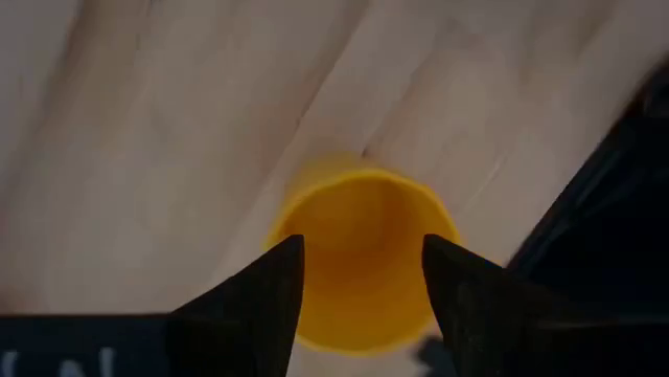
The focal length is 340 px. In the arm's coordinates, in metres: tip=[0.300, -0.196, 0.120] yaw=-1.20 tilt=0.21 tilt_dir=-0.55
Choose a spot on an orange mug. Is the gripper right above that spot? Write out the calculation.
Orange mug: at (360, 257)
Going straight down, the gripper lands at: (321, 179)
Error right in the image ≈ 0.025 m
Error up in the image ≈ -0.053 m
Image right, in the arm's axes = (cos(yaw), sin(yaw)) = (cos(-1.20), sin(-1.20)) = (0.362, -0.932)
Image up, in the arm's axes = (-sin(yaw), cos(yaw)) = (0.932, 0.362)
Move = error right × image right + error up × image up = 0.025 × (0.362, -0.932) + (-0.053) × (0.932, 0.362) = (-0.040, -0.042) m
New position = tip + move = (0.300, -0.196) + (-0.040, -0.042) = (0.260, -0.238) m
Length of the move = √((-0.040)² + (-0.042)²) = 0.058 m
Lined up (within 0.02 m)? 0.058 ≥ 0.02, so no
